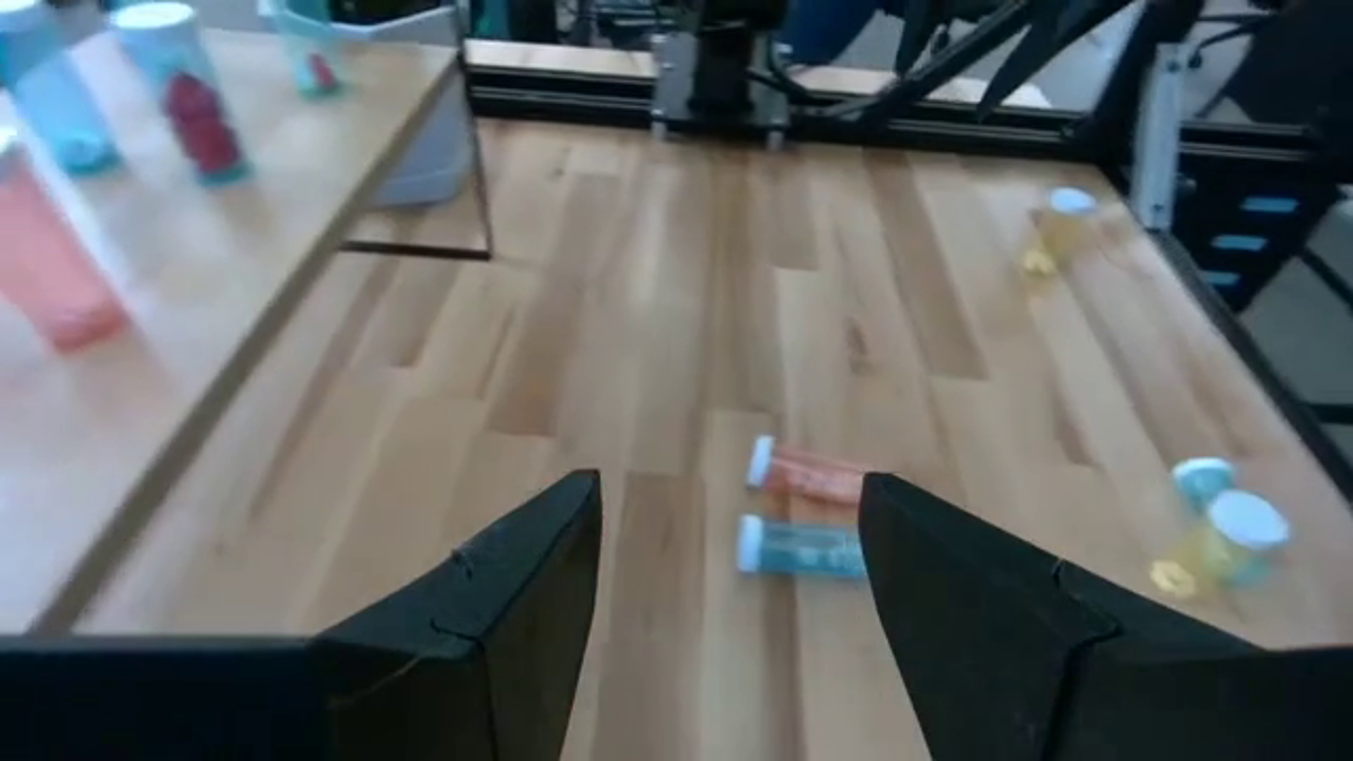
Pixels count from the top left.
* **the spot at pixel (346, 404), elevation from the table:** 0.0 cm
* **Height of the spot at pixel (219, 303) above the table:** 14.5 cm
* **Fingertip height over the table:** 20.7 cm
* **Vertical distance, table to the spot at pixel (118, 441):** 14.5 cm
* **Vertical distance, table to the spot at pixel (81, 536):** 14.6 cm
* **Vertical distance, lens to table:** 29.9 cm
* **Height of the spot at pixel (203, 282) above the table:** 14.5 cm
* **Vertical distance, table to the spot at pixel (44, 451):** 14.6 cm
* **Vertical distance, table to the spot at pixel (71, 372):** 14.6 cm
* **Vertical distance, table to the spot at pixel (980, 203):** 0.0 cm
